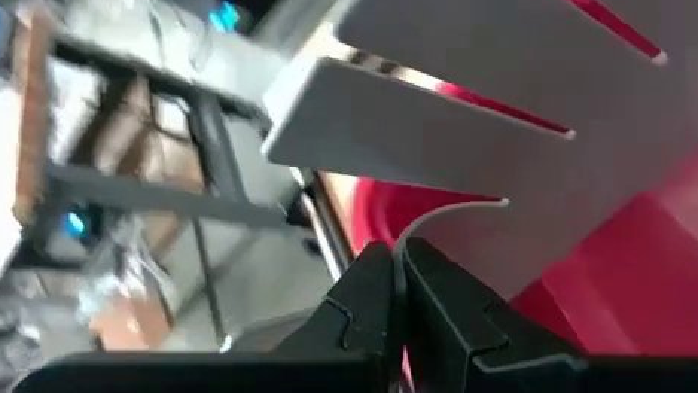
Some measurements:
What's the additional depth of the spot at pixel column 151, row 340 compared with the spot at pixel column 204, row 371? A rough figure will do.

1.8 meters

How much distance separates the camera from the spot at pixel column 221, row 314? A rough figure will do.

2.2 meters

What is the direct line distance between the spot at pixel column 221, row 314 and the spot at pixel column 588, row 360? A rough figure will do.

2.3 meters

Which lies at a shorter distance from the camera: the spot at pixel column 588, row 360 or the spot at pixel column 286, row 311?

the spot at pixel column 588, row 360

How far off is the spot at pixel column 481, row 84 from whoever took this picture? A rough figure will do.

0.1 meters

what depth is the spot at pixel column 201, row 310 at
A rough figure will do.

2.3 meters

